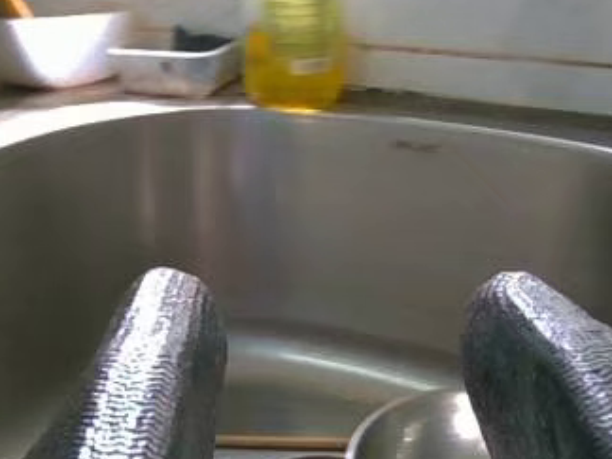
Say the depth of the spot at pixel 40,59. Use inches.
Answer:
Depth: 22.2 in.
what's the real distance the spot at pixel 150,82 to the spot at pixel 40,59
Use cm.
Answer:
The distance is about 8.4 cm.
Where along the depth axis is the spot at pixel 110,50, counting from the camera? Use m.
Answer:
Around 0.583 m.
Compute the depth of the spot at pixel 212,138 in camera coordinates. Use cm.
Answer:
53.9 cm or so.
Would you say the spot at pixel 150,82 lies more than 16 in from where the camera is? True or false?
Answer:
true
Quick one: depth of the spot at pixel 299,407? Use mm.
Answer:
It's about 532 mm away.
